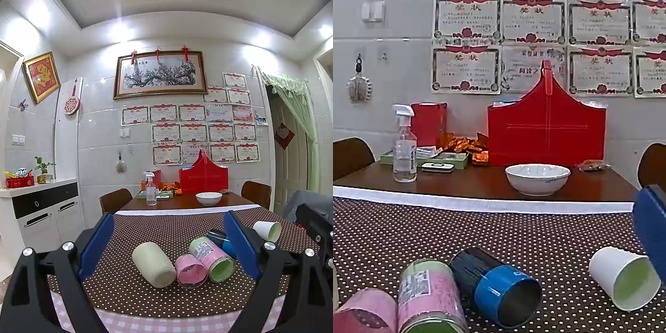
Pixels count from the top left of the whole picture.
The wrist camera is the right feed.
How far off is the blue cup seen at <496, 286> from whoever took this picture, in centimetres? From where the picture was taken, the blue cup seen at <496, 286> is about 40.6 centimetres away.
Relative to the white paper cup seen at <626, 277>, how far back does the spot at pixel <428, 80> sit, in centimetres? Compared with the white paper cup seen at <626, 277>, the spot at pixel <428, 80> is farther from the lens by 104.9 centimetres.
Am I right that the pink-and-green labelled cup seen at <432, 319> is closer to the camera than the spot at pixel <563, 103>, or not? True or false? true
